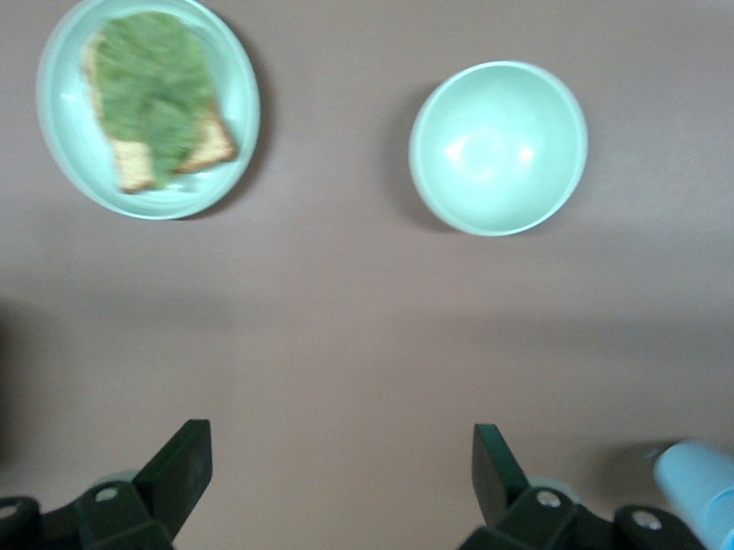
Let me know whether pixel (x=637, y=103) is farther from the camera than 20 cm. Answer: yes
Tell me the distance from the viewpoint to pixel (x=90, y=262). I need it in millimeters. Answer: 454 mm
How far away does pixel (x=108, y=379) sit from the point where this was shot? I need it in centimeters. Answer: 47.5 cm
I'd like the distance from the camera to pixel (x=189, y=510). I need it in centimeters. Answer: 13.5 cm
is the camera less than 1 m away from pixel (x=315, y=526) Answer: yes
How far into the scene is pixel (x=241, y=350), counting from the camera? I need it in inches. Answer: 18.0 in
